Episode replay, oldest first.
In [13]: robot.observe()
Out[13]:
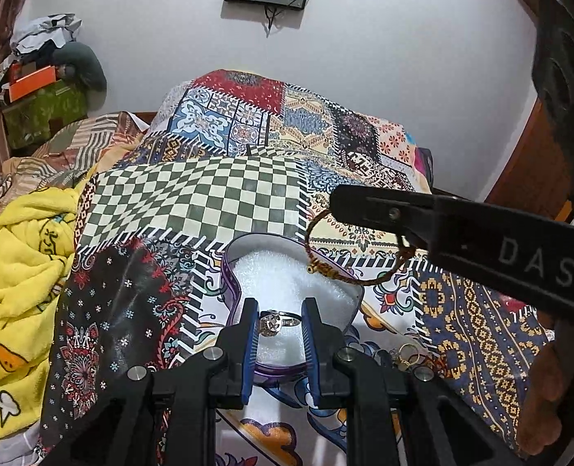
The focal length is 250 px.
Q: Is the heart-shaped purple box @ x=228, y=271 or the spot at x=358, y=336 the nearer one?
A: heart-shaped purple box @ x=228, y=271
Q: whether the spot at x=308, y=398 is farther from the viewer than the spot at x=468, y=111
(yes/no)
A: no
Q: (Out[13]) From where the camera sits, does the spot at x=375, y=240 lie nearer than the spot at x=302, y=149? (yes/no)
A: yes
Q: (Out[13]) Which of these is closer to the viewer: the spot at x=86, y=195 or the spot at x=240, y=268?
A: spot at x=240, y=268
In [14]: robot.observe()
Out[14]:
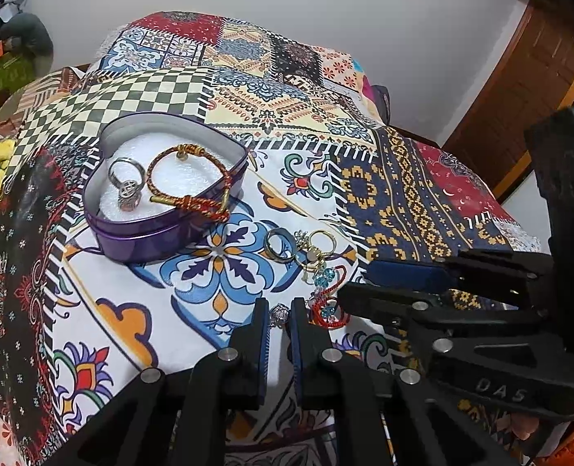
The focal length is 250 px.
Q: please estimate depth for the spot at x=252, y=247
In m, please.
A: 0.148
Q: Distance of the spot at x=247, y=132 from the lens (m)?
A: 0.205
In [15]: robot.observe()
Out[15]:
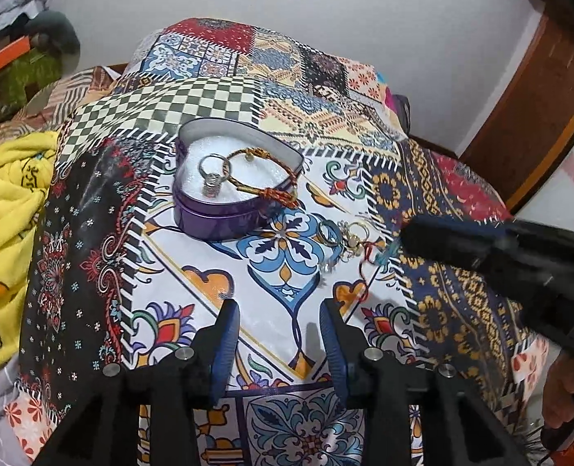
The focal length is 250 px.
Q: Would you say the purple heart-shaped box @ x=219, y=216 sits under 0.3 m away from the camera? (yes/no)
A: yes
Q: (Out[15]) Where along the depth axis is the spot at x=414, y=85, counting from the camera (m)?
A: 1.378
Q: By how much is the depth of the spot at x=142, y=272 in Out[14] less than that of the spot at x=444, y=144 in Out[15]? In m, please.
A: 1.722
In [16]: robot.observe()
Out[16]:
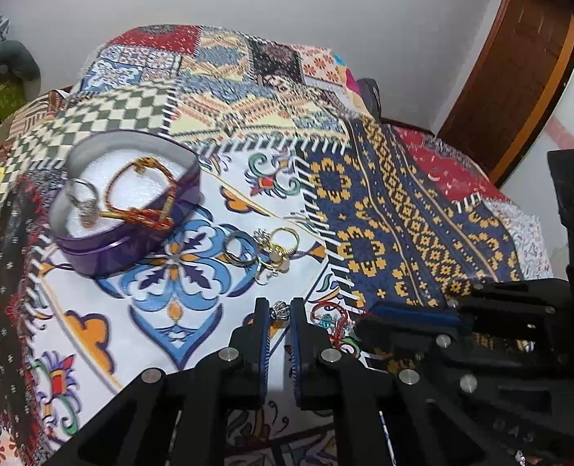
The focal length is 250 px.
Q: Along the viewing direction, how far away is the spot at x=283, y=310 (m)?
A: 0.135
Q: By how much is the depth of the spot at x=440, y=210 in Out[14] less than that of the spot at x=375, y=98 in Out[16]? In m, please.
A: 1.096
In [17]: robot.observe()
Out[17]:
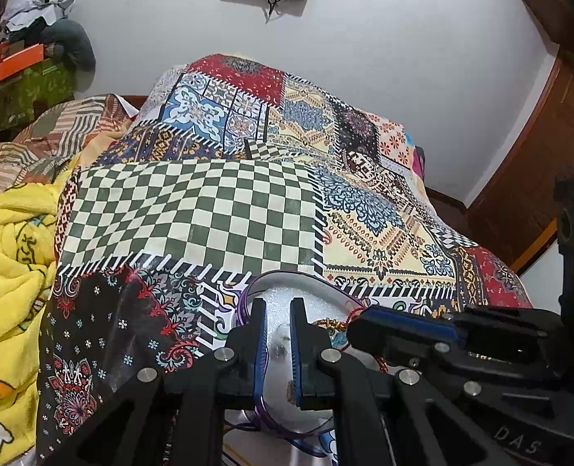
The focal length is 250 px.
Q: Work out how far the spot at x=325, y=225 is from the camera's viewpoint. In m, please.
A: 0.227
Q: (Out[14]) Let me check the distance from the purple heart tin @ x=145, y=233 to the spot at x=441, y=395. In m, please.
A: 0.132
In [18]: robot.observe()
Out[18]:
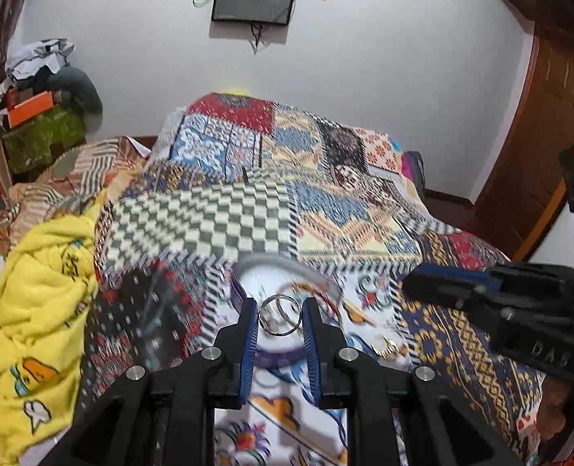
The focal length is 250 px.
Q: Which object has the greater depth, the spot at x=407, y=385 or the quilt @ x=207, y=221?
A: quilt @ x=207, y=221
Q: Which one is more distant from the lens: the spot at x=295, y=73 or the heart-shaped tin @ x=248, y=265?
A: spot at x=295, y=73
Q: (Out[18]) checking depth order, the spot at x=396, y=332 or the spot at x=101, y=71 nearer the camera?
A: spot at x=396, y=332
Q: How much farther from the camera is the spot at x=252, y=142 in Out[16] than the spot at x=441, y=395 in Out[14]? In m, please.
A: 0.151
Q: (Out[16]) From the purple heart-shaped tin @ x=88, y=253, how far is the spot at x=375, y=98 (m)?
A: 1.637
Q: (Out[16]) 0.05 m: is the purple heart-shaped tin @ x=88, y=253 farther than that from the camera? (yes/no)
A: yes
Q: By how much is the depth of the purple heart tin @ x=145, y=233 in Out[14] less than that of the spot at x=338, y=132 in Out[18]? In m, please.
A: 0.624
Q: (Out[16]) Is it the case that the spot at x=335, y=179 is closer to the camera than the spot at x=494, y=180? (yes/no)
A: yes
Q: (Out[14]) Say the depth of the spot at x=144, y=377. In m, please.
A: 0.060
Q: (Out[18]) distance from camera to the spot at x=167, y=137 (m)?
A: 0.527
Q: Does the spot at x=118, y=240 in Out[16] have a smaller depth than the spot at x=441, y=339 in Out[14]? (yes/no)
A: no
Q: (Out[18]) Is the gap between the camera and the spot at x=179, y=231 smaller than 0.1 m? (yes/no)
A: no
